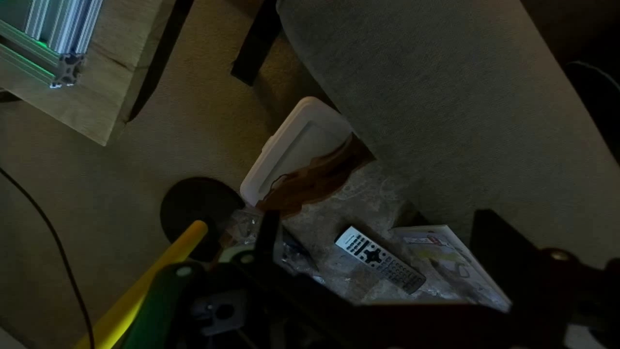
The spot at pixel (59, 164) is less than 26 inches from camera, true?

No

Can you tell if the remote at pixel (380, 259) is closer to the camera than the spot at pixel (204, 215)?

Yes

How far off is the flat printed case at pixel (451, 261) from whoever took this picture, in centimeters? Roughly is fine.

60 centimeters

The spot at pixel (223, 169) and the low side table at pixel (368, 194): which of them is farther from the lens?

The spot at pixel (223, 169)

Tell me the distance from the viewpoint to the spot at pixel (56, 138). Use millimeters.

1299 millimeters

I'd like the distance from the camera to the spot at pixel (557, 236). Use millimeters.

493 millimeters

